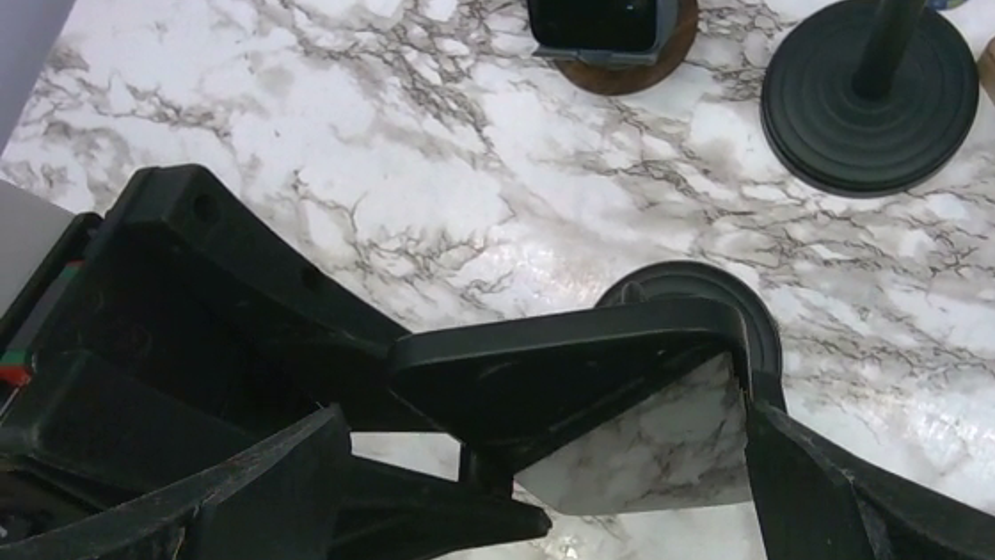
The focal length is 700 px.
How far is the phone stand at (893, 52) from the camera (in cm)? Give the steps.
Actual size ≈ 9.8 cm
Endpoints: (841, 1), (969, 128)
Apparent size = √((969 - 841)² + (128 - 1)²) = 180 px
Depth = focal length · actual size / apparent size = 700 · 9.8 / 180 = 38.1 cm
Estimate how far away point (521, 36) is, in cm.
44.1
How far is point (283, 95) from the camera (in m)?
0.475
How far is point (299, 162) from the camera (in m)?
0.465
